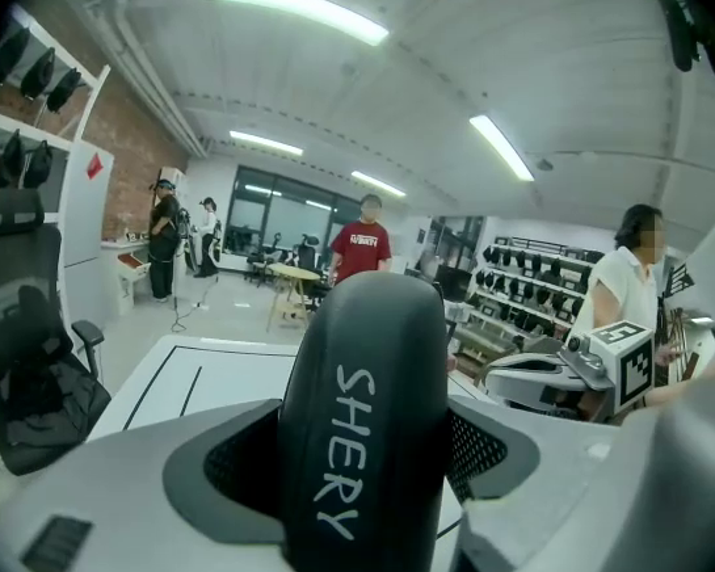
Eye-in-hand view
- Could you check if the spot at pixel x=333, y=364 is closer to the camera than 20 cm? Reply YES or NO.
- YES.
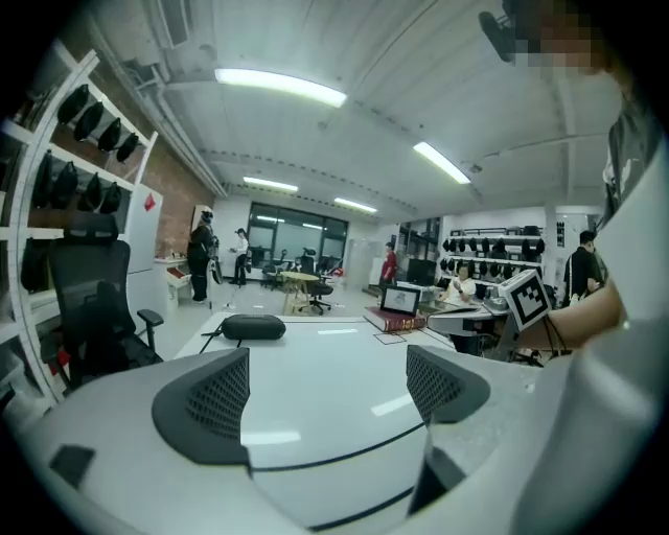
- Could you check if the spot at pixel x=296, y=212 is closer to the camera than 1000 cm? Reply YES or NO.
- YES.
